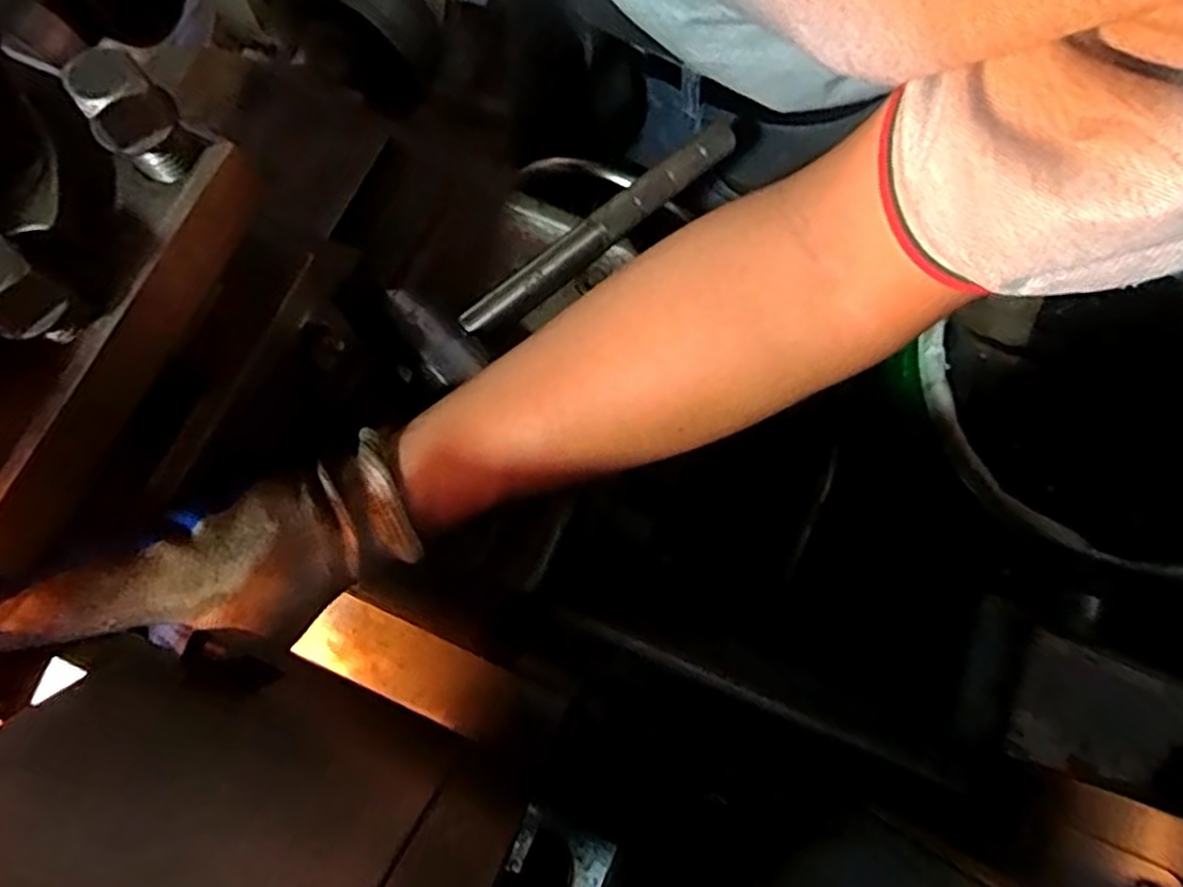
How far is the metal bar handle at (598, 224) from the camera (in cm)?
40.6
